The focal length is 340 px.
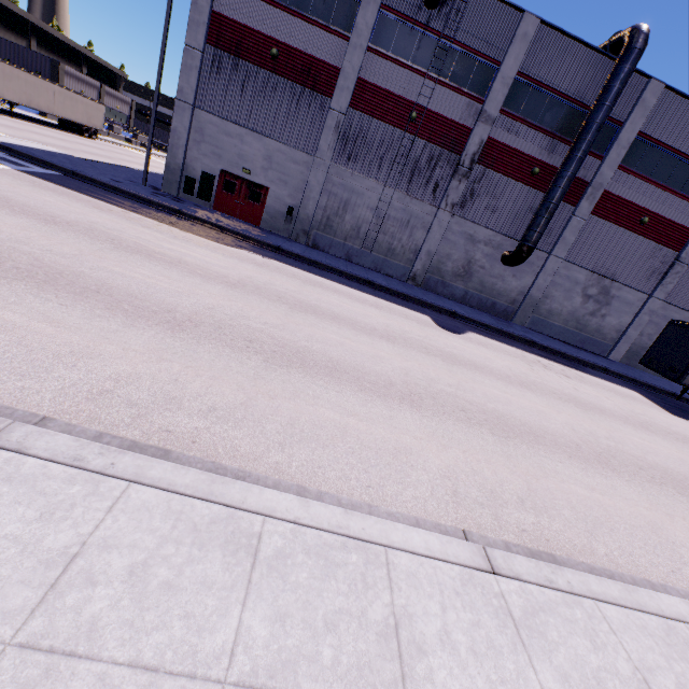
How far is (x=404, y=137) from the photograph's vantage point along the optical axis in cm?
1964

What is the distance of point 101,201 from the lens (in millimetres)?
13695

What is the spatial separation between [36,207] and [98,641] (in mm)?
12473

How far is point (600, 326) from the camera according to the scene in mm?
24344

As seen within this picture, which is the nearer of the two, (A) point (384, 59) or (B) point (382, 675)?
(B) point (382, 675)

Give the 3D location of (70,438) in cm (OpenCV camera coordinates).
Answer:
(-261, 90, 328)

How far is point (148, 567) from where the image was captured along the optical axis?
2561mm

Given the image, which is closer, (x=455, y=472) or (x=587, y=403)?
(x=455, y=472)

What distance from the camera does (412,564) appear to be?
341 cm

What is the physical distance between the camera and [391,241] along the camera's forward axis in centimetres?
2198

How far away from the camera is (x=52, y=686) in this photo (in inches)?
74.2

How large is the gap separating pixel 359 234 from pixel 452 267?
6543 millimetres

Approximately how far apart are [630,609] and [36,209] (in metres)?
15.2

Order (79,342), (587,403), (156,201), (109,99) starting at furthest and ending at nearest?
(109,99), (156,201), (587,403), (79,342)

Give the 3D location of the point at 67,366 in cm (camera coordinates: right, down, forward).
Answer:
(-368, 29, 457)

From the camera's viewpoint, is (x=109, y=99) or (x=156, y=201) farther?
(x=109, y=99)

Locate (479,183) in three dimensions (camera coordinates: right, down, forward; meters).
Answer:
(8.16, -9.72, 20.81)

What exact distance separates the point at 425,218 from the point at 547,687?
71.5 feet

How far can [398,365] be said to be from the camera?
357 inches

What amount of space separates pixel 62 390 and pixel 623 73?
2606 cm

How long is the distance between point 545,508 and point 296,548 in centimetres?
449

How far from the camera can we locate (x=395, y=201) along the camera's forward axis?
21.1 meters

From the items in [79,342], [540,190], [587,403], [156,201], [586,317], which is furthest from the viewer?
[586,317]
